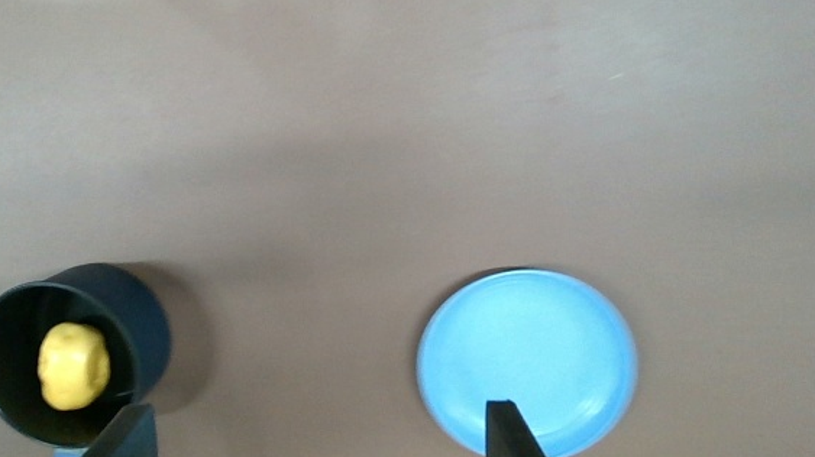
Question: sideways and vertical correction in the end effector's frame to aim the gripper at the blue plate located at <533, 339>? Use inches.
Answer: right: 7.3 / down: 4.4

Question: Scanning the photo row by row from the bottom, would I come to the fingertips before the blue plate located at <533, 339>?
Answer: yes

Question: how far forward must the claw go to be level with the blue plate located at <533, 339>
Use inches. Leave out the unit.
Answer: 14.6

